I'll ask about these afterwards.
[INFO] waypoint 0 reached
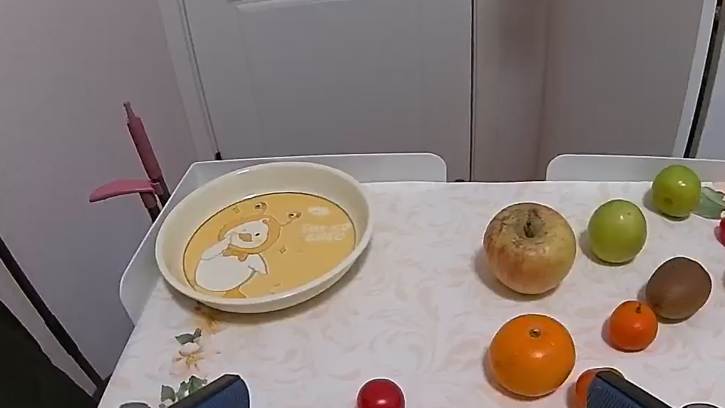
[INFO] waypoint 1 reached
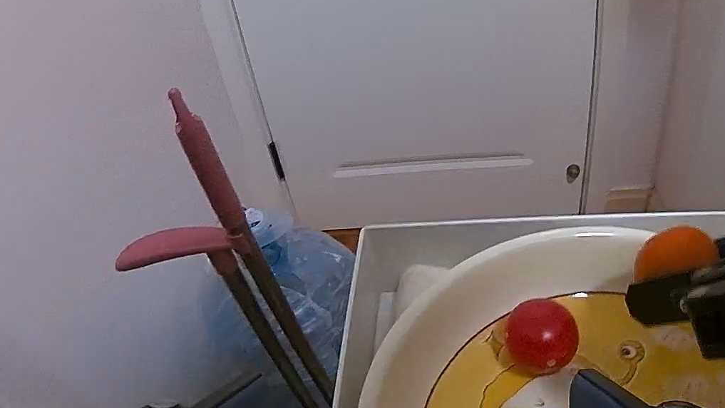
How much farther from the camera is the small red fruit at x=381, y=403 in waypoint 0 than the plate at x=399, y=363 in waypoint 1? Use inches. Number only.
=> 5.4
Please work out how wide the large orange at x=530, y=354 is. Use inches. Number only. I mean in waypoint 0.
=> 2.3
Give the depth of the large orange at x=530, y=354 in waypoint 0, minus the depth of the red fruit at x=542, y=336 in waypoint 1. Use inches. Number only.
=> 5.0
